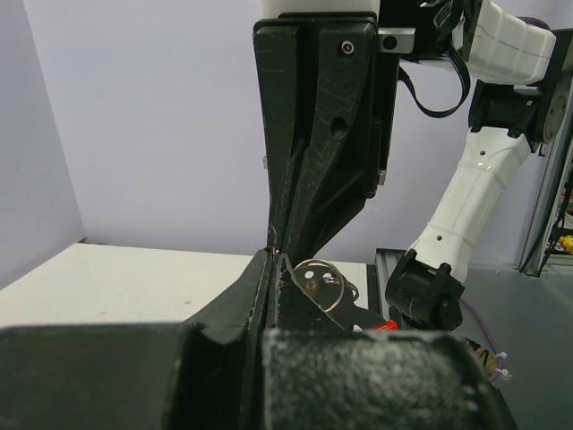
The camera sees the spot at (x=512, y=147) at a depth of 41.6 cm.
Looking at the spot at (x=77, y=217) and the spot at (x=39, y=266), the one further back is the spot at (x=77, y=217).
The vector from the spot at (x=377, y=356) to the spot at (x=543, y=327) has a length of 67.5 cm.
The spot at (x=377, y=356) is at a depth of 3.2 cm.
The depth of the spot at (x=543, y=327) is 55.0 cm.
